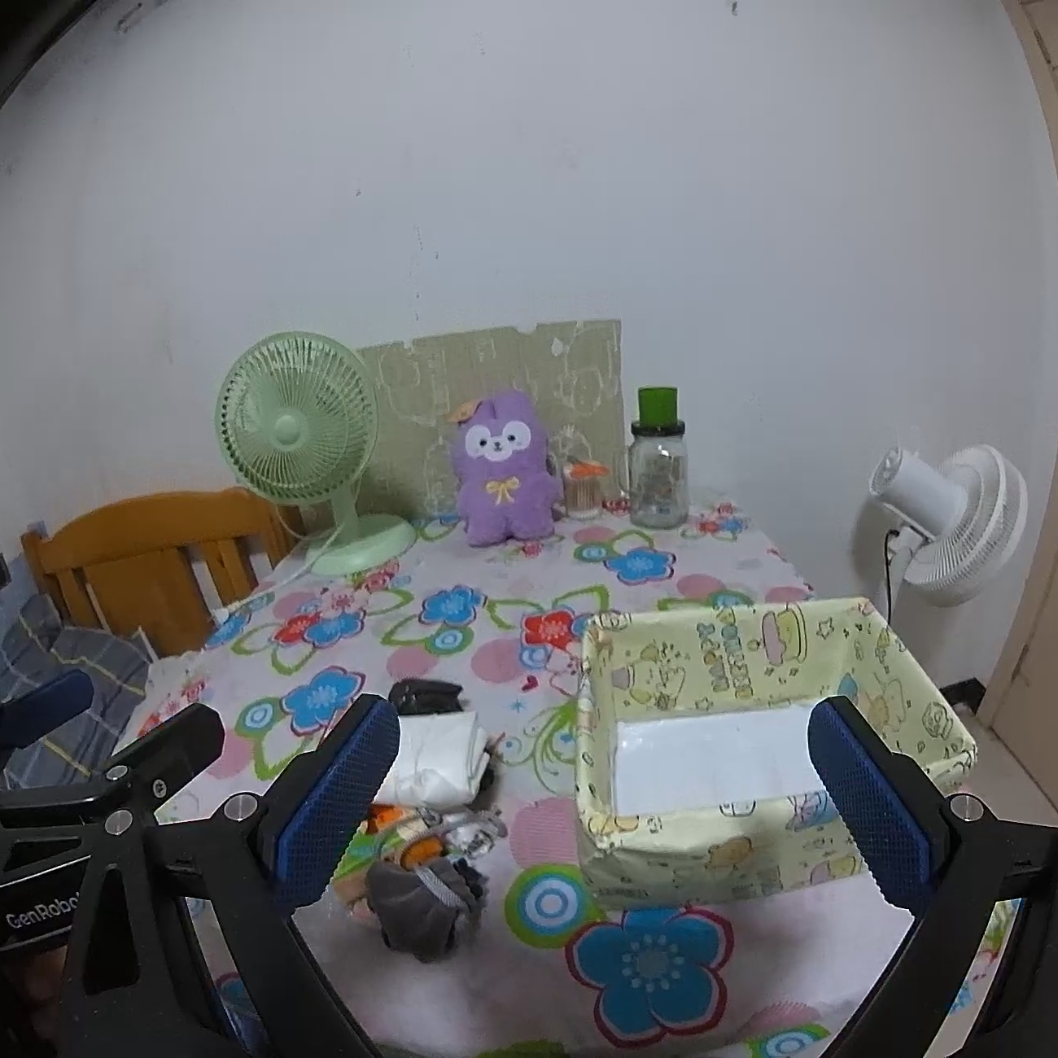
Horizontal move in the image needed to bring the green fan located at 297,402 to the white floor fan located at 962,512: right.
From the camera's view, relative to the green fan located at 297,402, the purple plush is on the right.
